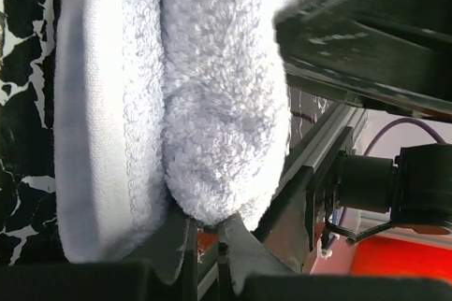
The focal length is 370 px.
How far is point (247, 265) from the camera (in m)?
0.081
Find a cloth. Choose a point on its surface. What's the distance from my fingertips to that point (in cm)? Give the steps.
Where the fingertips would meet: pixel (209, 209), depth ≈ 14.9 cm
Cloth: pixel (184, 84), depth ≈ 11.9 cm
Forward = object depth − fingertip depth = 11.9 − 14.9 = -3.0 cm
Right of the fingertips ≈ -0.8 cm
Down from the fingertips ≈ -4.5 cm
Distance = √(forward² + right² + down²) = √((-3.0)² + (-0.8)² + (-4.5)²) = 5.5 cm
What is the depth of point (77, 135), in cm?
9.9
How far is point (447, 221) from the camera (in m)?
0.343
